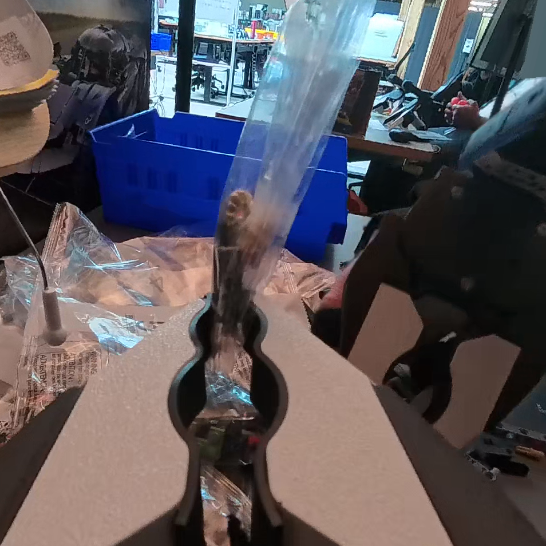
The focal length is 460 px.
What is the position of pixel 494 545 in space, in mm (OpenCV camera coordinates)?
(31, 39, 63)

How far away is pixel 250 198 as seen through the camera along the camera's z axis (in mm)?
107

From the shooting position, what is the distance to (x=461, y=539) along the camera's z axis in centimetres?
6.3

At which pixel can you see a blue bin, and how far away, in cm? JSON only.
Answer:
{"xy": [169, 177], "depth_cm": 51.9}

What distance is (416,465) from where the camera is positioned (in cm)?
7.6

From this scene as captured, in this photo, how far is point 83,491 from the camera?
65 mm

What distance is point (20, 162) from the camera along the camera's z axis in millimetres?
207

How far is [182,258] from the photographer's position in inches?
16.99

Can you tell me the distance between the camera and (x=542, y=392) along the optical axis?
38.1 centimetres

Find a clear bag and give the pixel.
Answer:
[300,105]

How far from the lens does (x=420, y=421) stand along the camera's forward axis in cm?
8.6
